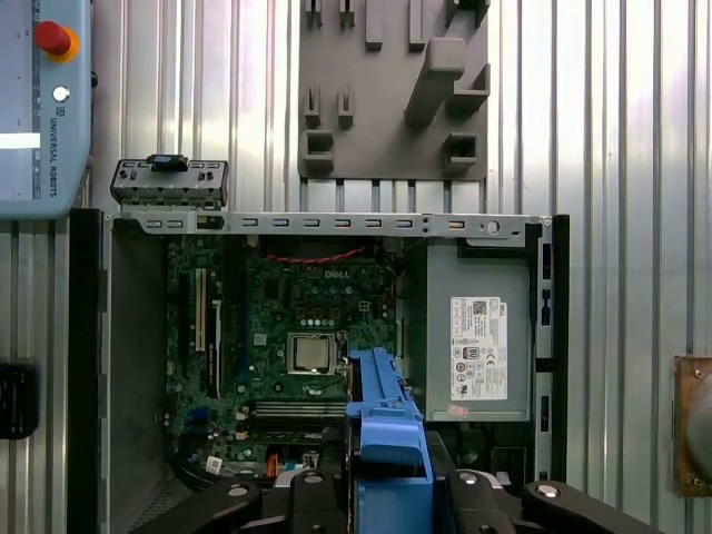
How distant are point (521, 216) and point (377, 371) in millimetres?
184

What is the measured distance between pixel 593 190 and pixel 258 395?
434mm

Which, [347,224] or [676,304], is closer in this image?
[347,224]

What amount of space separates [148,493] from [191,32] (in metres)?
0.485

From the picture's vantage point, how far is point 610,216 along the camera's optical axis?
0.494 metres

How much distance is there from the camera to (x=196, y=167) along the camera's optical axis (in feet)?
1.170

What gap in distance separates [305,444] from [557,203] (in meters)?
0.379

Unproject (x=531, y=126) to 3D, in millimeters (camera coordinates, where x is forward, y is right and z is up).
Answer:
(492, 197, 165)

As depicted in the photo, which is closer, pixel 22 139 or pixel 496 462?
pixel 496 462

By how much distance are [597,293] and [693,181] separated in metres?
0.170

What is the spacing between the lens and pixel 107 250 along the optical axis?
31.6 cm

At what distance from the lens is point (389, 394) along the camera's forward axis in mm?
160

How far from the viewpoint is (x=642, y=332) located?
0.494 metres

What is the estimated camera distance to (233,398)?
46.4cm

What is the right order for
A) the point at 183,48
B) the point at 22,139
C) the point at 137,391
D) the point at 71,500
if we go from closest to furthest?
the point at 71,500 → the point at 137,391 → the point at 22,139 → the point at 183,48

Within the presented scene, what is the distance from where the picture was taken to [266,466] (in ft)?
1.452

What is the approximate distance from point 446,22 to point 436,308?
33.7 centimetres

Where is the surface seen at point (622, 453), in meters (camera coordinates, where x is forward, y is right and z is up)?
(0.492, 0.301, -0.204)

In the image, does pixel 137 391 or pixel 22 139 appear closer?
pixel 137 391

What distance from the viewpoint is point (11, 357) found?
477mm

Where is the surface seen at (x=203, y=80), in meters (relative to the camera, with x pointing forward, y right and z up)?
(0.483, -0.170, 0.212)

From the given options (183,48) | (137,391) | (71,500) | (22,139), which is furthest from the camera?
(183,48)

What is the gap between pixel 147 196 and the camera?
35.7 centimetres
